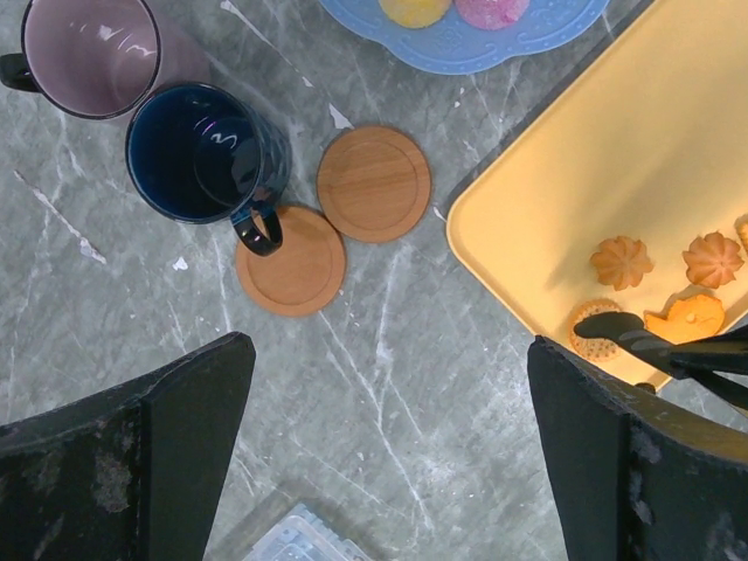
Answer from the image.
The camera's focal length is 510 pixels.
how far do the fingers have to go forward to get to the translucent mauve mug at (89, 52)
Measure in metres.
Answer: 0.269 metres
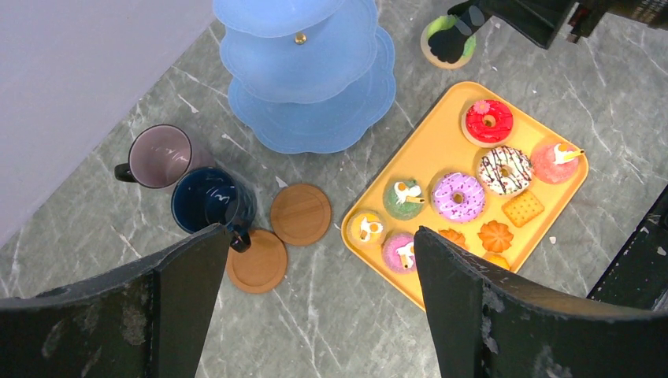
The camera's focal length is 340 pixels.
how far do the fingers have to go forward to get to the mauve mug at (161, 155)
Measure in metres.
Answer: 0.265 metres
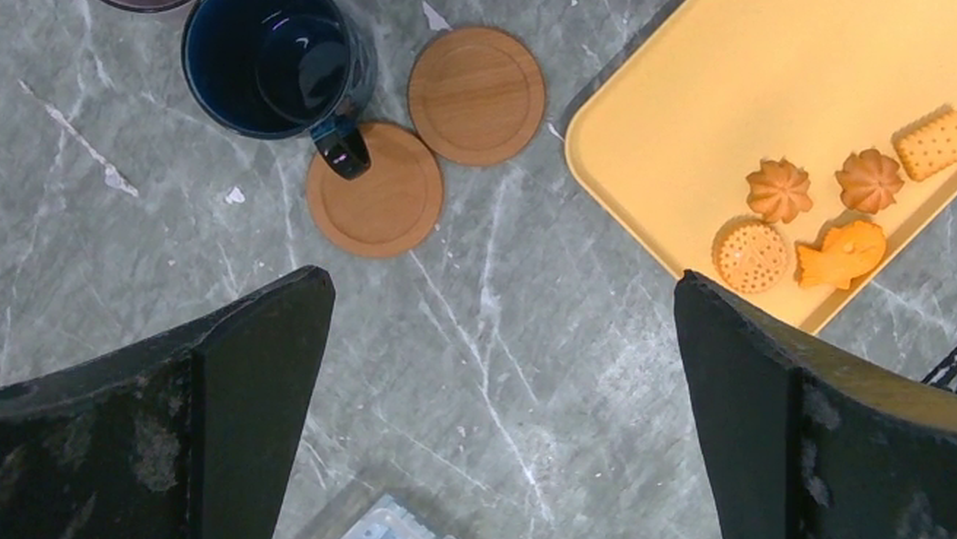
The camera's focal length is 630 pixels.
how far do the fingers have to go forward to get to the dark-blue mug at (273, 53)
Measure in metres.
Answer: 0.248 metres
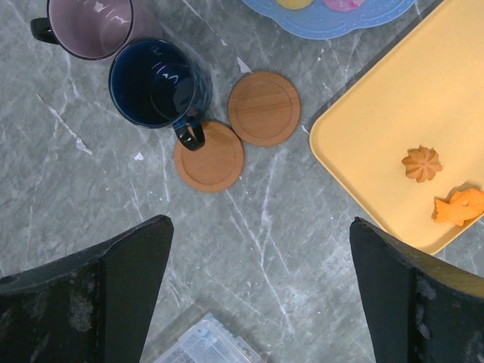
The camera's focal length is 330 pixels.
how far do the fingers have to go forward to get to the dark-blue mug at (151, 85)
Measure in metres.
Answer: 0.263 metres
